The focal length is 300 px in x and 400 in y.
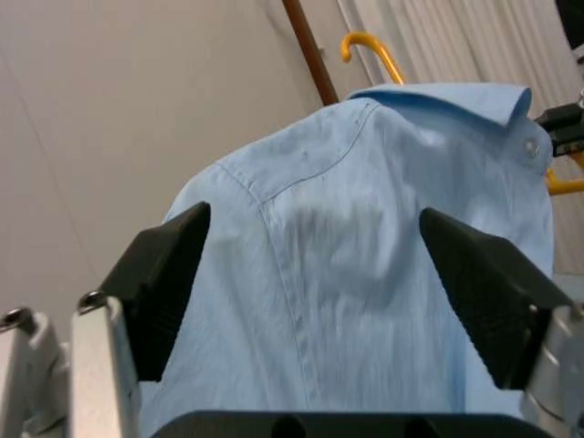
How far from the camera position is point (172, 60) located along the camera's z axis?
0.721m

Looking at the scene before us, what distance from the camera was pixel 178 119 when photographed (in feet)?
2.281

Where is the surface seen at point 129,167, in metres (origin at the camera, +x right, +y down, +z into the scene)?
(-0.330, -0.084, 0.606)

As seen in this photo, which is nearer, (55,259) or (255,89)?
(55,259)

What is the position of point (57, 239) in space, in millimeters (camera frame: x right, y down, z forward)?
(-403, 23, 506)

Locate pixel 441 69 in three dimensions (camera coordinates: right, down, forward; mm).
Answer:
(541, -405, 1033)

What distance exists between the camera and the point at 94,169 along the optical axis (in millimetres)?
565

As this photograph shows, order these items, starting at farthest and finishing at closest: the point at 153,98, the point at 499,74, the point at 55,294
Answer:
the point at 499,74, the point at 153,98, the point at 55,294

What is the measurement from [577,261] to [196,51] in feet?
4.317

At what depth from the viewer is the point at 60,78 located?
565 mm

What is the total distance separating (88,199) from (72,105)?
14.8cm

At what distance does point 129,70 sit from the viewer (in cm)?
65.1

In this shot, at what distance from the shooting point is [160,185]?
25.01 inches

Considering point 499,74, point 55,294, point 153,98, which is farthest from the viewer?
point 499,74

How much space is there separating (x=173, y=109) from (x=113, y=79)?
0.420 ft

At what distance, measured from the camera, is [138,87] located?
65.4 centimetres

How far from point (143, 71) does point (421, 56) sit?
925 millimetres

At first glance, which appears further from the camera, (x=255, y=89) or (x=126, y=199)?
(x=255, y=89)

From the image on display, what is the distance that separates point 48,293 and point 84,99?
0.289m

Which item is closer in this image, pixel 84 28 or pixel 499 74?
pixel 84 28

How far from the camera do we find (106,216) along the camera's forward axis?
0.560m

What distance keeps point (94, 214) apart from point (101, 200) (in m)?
0.026

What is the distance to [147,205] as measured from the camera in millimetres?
610
